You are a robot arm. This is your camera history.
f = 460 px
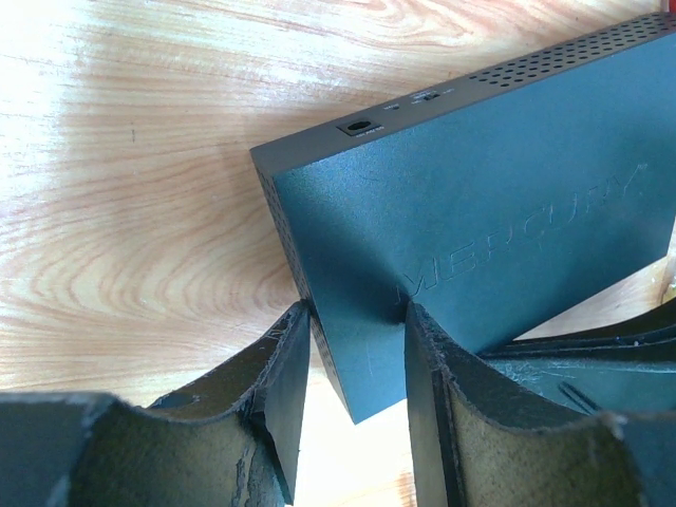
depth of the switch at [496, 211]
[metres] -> 0.141
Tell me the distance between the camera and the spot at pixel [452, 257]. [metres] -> 0.142
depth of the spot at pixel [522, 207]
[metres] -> 0.145
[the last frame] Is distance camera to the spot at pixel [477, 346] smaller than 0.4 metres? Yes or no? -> yes
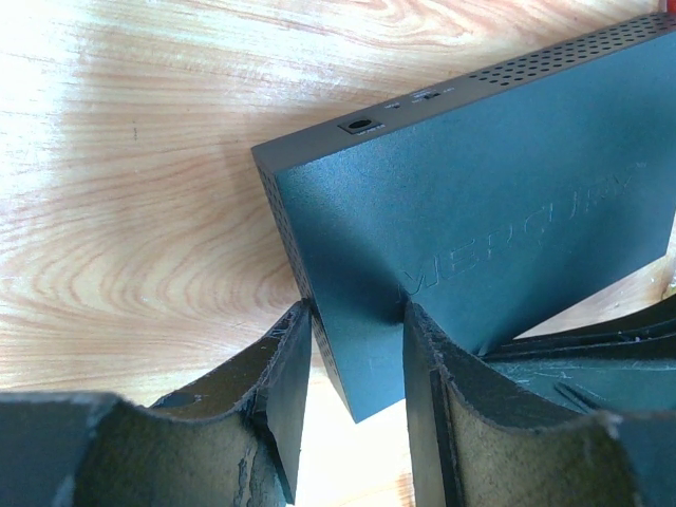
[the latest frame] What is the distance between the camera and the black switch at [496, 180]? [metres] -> 0.136
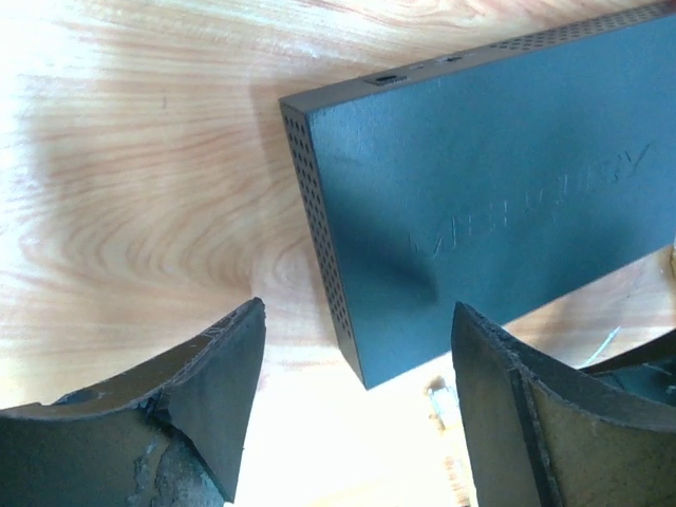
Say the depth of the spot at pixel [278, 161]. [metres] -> 0.141
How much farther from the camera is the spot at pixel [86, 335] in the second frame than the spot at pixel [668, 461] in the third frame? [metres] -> 0.088
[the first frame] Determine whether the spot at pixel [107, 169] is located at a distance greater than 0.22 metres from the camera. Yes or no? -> no
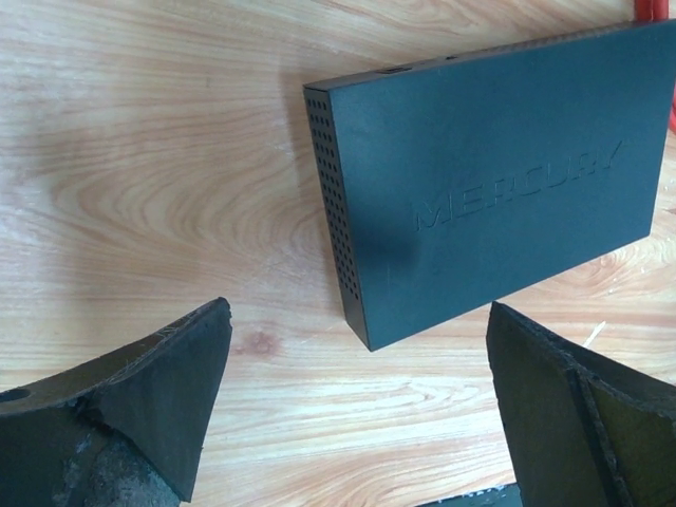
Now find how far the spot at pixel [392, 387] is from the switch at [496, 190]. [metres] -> 0.110
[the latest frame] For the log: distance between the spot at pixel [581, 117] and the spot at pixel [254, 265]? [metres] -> 0.141
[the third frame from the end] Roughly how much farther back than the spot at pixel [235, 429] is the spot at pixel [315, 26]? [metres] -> 0.069
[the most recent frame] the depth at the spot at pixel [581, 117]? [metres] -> 0.176
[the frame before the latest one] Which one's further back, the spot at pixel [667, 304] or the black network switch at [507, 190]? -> spot at pixel [667, 304]
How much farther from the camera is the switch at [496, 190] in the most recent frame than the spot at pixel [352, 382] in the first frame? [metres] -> 0.024
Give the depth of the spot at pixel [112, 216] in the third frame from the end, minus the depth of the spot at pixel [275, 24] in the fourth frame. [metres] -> -0.023
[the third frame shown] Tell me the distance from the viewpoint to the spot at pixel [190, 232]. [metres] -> 0.140
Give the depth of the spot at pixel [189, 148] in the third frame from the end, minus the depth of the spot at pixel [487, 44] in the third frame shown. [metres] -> -0.027
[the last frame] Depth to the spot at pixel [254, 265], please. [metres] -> 0.174
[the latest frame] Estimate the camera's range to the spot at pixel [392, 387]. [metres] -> 0.226
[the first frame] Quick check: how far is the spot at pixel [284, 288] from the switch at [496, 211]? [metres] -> 0.074
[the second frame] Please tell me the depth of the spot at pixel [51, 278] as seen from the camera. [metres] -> 0.125
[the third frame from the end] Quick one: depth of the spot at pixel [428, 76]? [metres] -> 0.141
